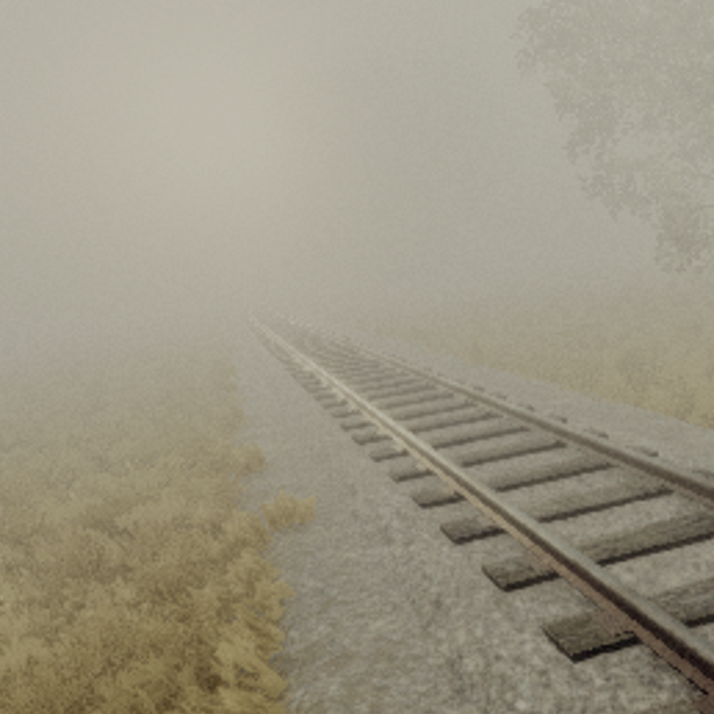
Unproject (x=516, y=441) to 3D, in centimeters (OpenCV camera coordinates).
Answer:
(195, 104, 1046)

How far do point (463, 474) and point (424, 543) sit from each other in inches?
49.0

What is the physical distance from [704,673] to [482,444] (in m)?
6.60

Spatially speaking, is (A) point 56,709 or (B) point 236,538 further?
(B) point 236,538

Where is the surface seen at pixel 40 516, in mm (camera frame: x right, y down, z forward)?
(-3732, 2021, 11473)

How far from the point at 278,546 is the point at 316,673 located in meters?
3.08

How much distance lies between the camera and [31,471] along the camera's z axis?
1466 cm

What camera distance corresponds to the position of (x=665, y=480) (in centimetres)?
743

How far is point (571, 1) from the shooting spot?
95.6ft

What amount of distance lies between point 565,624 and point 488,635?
1.71 ft

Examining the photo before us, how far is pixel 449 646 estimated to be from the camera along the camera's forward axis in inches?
214

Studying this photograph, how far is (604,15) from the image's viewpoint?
29.5 m

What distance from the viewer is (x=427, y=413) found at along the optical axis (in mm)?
13192

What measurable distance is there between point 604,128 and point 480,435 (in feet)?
72.2

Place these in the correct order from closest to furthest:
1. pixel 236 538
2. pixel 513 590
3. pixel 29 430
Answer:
pixel 513 590
pixel 236 538
pixel 29 430

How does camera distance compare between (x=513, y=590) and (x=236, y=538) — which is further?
(x=236, y=538)

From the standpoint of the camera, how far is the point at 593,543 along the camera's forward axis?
6.29m

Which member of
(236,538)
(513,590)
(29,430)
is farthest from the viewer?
(29,430)

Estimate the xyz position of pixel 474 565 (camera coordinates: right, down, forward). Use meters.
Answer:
(0.90, 1.59, 6.47)

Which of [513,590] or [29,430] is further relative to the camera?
[29,430]

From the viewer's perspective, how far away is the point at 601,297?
107 feet

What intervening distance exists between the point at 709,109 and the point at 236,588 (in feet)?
75.7
